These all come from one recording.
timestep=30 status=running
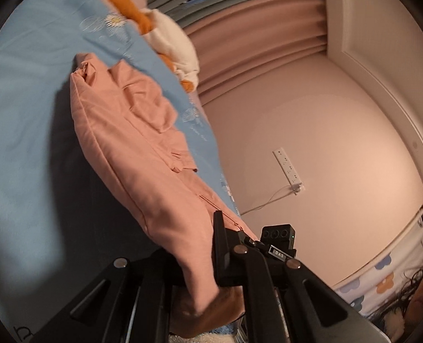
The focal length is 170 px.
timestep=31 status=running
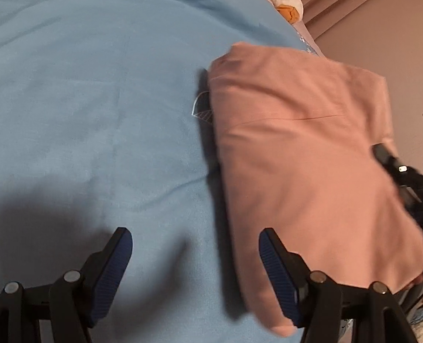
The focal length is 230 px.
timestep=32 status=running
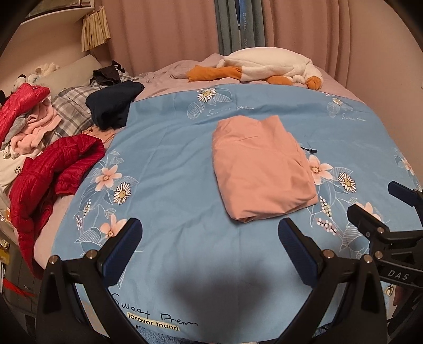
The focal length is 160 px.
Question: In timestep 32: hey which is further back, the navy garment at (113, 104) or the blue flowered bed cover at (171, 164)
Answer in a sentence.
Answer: Between the navy garment at (113, 104) and the blue flowered bed cover at (171, 164), the one lying at greater depth is the navy garment.

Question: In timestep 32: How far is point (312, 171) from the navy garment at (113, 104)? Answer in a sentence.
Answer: The navy garment at (113, 104) lies at a distance from point (312, 171) of about 25.2 inches.

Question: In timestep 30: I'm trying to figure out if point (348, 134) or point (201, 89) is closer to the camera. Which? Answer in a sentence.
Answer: Checking point (348, 134) against point (201, 89), the one with less depth is point (348, 134).

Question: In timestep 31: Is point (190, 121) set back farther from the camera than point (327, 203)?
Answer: Yes.

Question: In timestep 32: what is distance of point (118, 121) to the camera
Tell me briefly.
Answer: Point (118, 121) is at a depth of 20.3 inches.

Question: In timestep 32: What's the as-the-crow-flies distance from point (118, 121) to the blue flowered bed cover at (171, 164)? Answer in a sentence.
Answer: In the real scene, point (118, 121) and the blue flowered bed cover at (171, 164) are separated by 13.0 inches, point to point.

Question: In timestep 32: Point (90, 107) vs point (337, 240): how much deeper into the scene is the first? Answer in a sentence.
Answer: Taking point (337, 240) as the reference, point (90, 107) is farther away by 9.5 inches.

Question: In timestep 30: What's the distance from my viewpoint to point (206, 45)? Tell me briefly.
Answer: Along the camera's viewing axis, point (206, 45) is 43.9 inches out.

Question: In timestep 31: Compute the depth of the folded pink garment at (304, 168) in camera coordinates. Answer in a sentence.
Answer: In camera coordinates, the folded pink garment at (304, 168) has a depth of 6.3 inches.

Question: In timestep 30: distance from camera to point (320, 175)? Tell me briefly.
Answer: Point (320, 175) is at a depth of 42.8 inches.

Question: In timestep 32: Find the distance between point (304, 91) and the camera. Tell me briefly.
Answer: The range from the camera to point (304, 91) is 19.3 inches.

